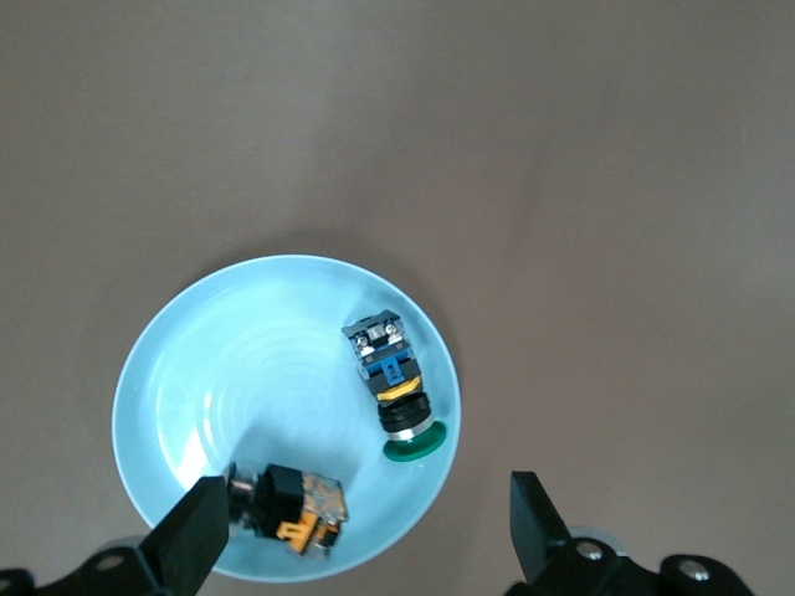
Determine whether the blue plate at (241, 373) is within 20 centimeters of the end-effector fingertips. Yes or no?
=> Yes.
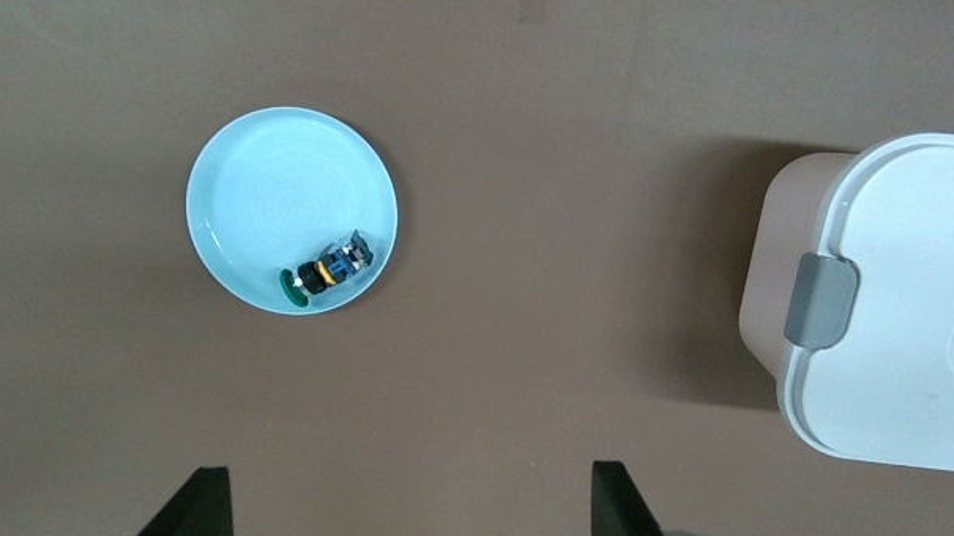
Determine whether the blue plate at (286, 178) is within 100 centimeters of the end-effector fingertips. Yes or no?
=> Yes.
